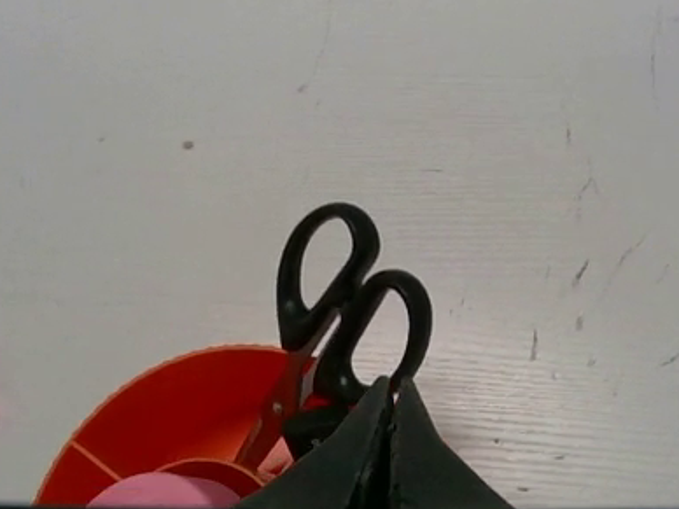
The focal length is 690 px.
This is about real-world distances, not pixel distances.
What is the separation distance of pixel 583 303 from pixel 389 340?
9.8 centimetres

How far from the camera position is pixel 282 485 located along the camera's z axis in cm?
8.9

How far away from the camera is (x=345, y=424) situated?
0.379 feet

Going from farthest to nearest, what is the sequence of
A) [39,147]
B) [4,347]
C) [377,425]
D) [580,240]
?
1. [39,147]
2. [4,347]
3. [580,240]
4. [377,425]

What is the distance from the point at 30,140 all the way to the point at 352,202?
208 millimetres

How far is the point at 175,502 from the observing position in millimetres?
173

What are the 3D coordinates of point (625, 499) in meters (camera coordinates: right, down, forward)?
(0.128, 0.109, 0.285)

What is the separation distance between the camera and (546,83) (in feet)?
1.254

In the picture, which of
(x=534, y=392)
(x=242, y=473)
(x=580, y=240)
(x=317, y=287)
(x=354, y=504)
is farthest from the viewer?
(x=317, y=287)

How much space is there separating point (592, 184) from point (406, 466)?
0.293 meters

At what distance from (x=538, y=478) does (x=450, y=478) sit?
0.767ft

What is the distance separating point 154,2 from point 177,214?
15.7 cm

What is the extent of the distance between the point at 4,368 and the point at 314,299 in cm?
17.2

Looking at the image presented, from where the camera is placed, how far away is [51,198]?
424mm

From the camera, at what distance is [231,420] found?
11.43 inches

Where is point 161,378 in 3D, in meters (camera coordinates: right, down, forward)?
(-0.067, 0.048, 0.266)

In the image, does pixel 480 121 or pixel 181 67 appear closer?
pixel 480 121

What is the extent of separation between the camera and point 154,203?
15.99 inches

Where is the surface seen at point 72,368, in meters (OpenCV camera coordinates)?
(-0.140, 0.061, 0.375)

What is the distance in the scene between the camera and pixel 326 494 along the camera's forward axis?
8.4 centimetres

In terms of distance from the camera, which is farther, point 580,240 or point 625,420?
point 580,240

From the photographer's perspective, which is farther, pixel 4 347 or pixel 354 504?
pixel 4 347

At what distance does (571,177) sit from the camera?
13.99 inches
